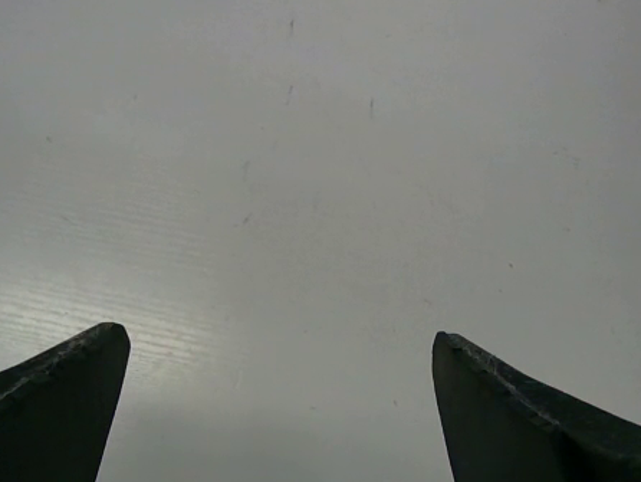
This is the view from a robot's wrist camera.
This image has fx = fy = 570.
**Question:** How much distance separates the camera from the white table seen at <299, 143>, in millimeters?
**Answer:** 416 millimetres or so.

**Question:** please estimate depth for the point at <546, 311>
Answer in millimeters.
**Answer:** Somewhere near 436 millimetres.

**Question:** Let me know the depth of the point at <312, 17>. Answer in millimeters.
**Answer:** Around 445 millimetres.

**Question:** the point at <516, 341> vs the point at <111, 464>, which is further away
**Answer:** Farther: the point at <516, 341>

